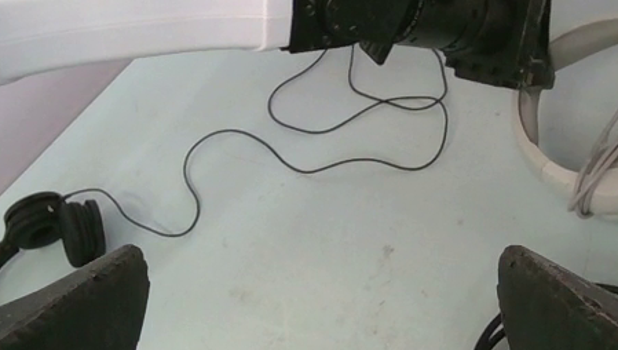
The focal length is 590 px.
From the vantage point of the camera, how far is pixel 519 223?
1.711 feet

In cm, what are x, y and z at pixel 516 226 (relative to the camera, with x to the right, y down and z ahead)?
(18.4, 4.6, 52.0)

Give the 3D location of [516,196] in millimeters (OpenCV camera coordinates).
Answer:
(191, 20, 539)

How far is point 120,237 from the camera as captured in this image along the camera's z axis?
65.4 centimetres

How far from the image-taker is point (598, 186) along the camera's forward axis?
444 millimetres

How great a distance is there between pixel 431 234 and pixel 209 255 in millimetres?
223

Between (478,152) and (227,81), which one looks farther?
(227,81)

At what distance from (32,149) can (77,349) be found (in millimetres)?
834

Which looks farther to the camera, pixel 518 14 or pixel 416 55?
pixel 416 55

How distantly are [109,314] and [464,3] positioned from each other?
334 mm

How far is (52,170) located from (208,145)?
216 mm

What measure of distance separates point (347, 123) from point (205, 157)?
0.556 ft

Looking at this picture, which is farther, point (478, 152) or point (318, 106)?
point (318, 106)

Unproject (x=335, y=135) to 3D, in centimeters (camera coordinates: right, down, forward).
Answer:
(2.9, -4.3, 65.1)

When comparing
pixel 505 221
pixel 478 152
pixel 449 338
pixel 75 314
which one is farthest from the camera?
pixel 478 152

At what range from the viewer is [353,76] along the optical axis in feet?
2.298

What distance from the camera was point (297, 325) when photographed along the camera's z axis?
1.721ft

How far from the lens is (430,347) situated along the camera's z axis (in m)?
0.476

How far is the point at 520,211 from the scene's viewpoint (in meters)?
0.529

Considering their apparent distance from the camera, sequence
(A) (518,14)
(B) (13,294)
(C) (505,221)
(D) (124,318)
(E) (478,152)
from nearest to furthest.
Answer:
(D) (124,318), (A) (518,14), (C) (505,221), (E) (478,152), (B) (13,294)

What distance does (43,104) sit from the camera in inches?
33.56

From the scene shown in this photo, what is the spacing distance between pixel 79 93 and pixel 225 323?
505 mm

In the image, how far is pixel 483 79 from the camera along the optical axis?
47.2 centimetres
